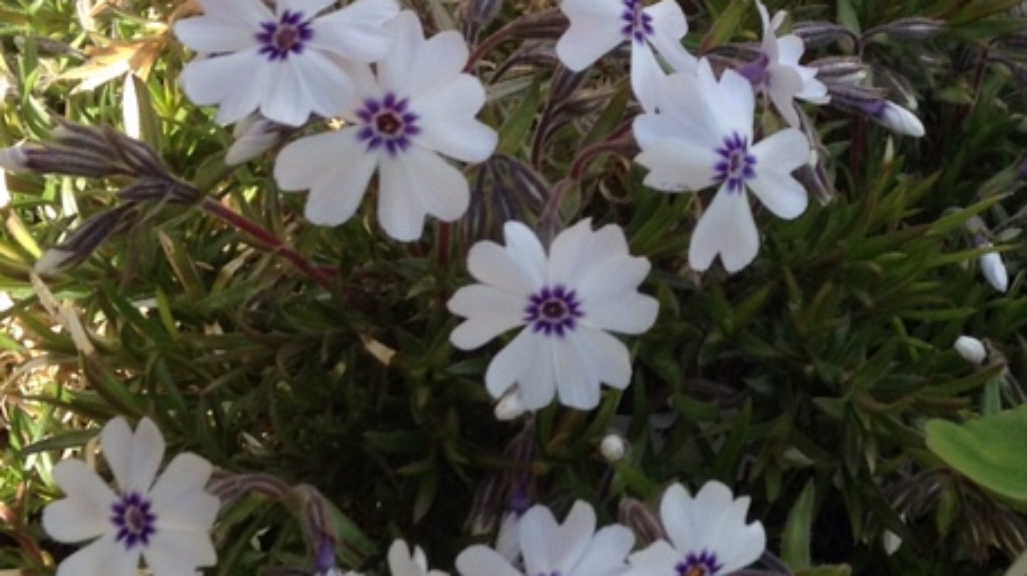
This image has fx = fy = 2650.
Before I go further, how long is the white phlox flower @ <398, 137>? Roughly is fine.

roughly 2 centimeters

